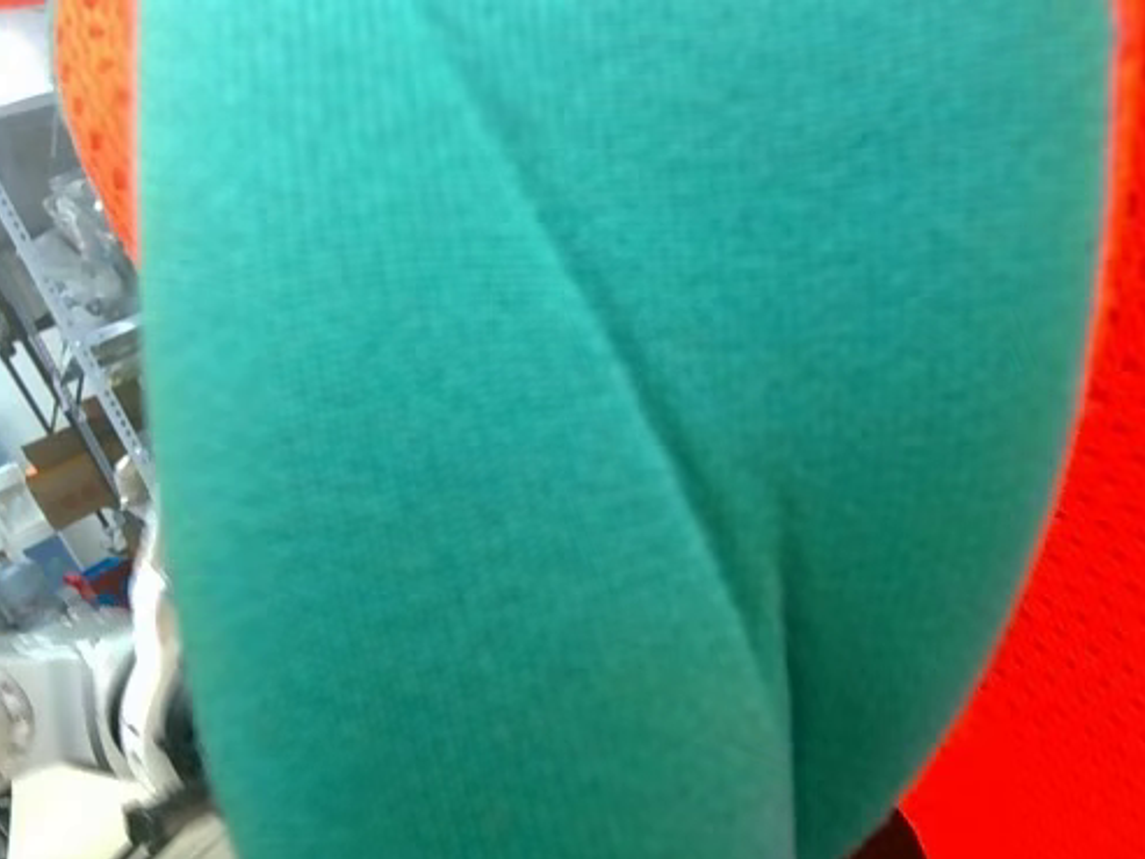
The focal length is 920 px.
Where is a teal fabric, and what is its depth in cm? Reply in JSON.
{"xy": [614, 354], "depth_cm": 5.3}
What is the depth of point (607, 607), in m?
0.050
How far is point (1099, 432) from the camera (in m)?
0.120
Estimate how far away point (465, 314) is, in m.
0.051
